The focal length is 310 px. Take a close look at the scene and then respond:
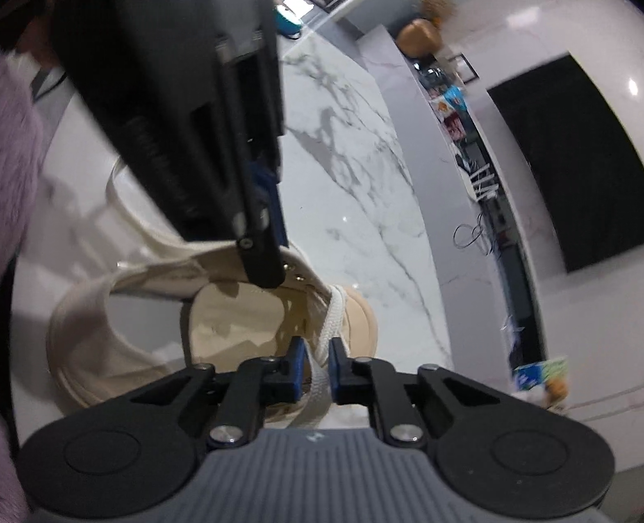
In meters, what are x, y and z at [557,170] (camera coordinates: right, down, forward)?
(1.241, -0.491, 1.215)

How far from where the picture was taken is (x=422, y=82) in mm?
1842

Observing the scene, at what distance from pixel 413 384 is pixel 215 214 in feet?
0.250

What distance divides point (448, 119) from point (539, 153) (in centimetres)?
66.7

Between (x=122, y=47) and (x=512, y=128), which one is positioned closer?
(x=122, y=47)

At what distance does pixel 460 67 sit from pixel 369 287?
7.237 feet

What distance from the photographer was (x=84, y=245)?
162 millimetres

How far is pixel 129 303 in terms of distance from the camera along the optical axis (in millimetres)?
161

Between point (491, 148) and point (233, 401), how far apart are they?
6.528 ft

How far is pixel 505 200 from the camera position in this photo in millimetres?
1523

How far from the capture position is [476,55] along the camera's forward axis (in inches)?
64.98

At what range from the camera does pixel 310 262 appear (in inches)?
12.39

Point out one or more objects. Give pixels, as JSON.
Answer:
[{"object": "white lace", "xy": [322, 364]}, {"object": "purple fuzzy sleeve", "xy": [16, 138]}]

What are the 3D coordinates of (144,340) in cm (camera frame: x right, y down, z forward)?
(-11.0, 4.8, 16.2)

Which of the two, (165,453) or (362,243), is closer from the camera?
(165,453)

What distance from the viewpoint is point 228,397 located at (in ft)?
0.231

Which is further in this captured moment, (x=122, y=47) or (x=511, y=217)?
(x=511, y=217)

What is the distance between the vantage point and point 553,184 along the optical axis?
4.045 feet
